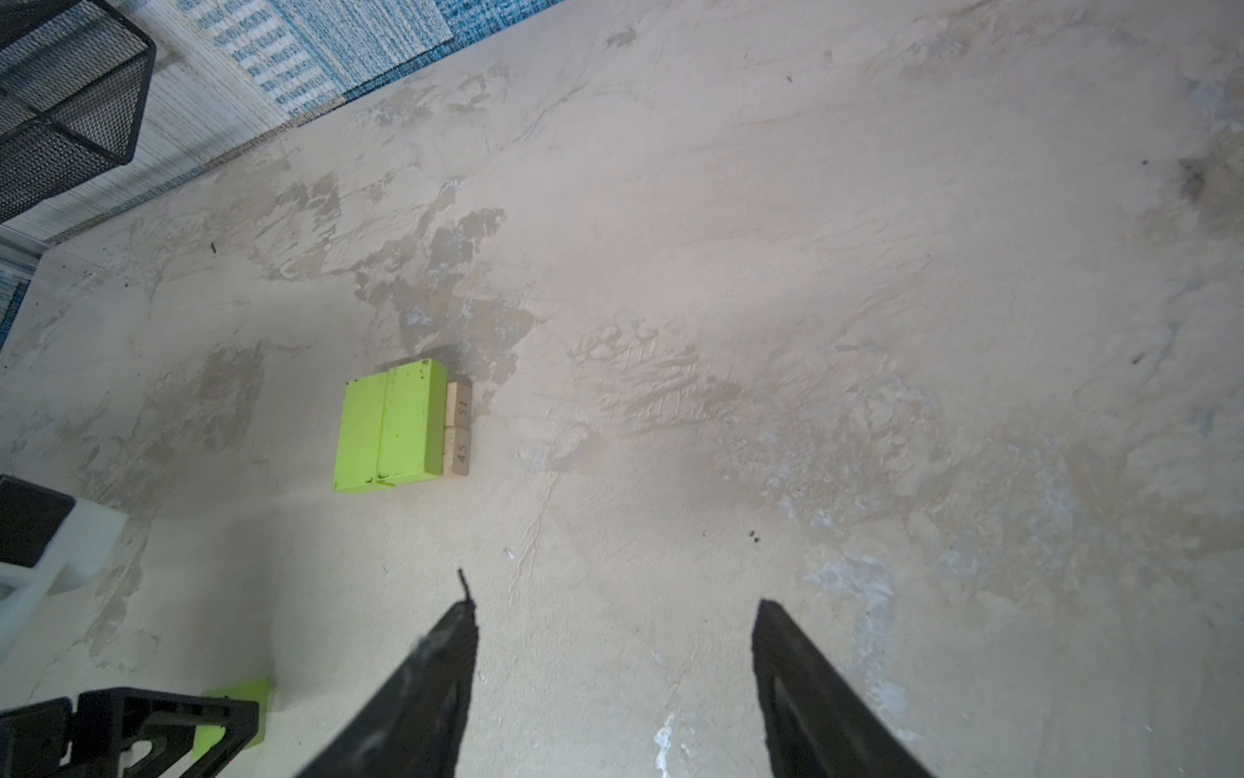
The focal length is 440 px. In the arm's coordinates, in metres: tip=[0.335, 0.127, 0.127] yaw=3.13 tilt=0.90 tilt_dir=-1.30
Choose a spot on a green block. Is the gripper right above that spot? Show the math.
Green block: pixel (412, 430)
Spot straight below the gripper: (694, 603)
Offset right in the picture ~ -0.138 m
Offset up in the picture ~ 0.078 m
Picture right, in the arm's axes = (cos(yaw), sin(yaw)) = (cos(3.13), sin(3.13)) = (-1.000, 0.012)
Picture up, in the arm's axes = (-sin(yaw), cos(yaw)) = (-0.012, -1.000)
Move = offset right * picture right + offset up * picture up = -0.138 * (-1.000, 0.012) + 0.078 * (-0.012, -1.000) = (0.137, -0.080) m
Goal = tip + move = (0.335, 0.127) + (0.137, -0.080) = (0.472, 0.047) m
Distance to move = sqrt(0.137**2 + (-0.080)**2) = 0.159 m
Lined up (within 0.02 m)? 0.159 >= 0.02, so no
